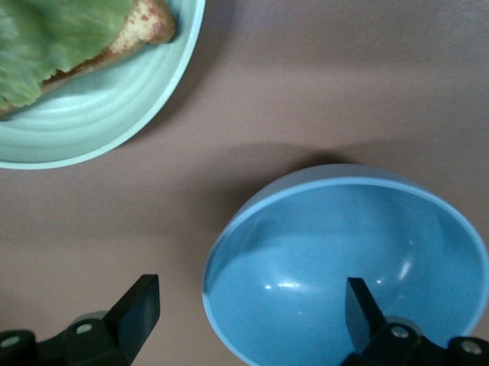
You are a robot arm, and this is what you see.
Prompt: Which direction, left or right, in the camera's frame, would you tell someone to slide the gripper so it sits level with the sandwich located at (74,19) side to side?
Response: left

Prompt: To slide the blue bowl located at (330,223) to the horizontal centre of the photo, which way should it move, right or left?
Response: left

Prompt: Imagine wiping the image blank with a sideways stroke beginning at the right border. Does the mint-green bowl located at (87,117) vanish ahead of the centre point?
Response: no

